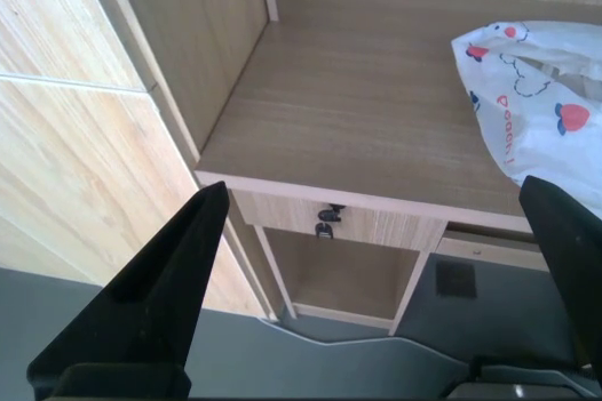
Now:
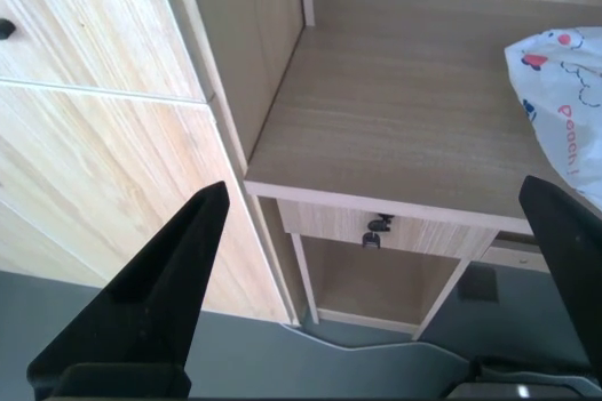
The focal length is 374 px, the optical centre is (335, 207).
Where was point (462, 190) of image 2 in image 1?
[409, 180]
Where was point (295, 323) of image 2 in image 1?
[272, 318]
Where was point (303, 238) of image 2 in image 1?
[266, 230]
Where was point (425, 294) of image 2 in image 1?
[397, 288]
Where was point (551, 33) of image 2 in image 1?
[497, 26]
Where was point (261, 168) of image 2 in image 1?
[213, 158]
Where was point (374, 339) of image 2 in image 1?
[351, 334]
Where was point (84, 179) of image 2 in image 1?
[44, 170]
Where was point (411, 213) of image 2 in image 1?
[360, 203]
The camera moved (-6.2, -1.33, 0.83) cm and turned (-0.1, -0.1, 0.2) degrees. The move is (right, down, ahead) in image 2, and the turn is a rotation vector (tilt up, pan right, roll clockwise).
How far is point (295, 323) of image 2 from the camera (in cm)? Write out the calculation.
In image 1: (272, 318)
Lens distortion: small
With the camera's turn undone = (272, 318) rotated by (0.1, 0.1, -0.2) degrees = (273, 317)
Disparity in x = 273 - 295 = -22 px
Pixels from centre = 273 - 335 = -62 px
Depth = (focal length × move right - pixels from centre × move ahead) / disparity = (374 × (-6.2) - (-62) × 0.83) / (-22) = (-2318.8 - (-51.46)) / (-22) = -2267.34 / (-22) = 103.1 cm
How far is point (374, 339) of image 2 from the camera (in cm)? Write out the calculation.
In image 1: (351, 334)
Lens distortion: small
With the camera's turn undone = (351, 334) rotated by (0.1, 0.1, -0.2) degrees = (352, 333)
Disparity in x = 352 - 374 = -22 px
Pixels from centre = 352 - 335 = 17 px
Depth = (focal length × move right - pixels from centre × move ahead) / disparity = (374 × (-6.2) - 17 × 0.83) / (-22) = (-2318.8 - 14.11) / (-22) = -2332.91 / (-22) = 106.0 cm
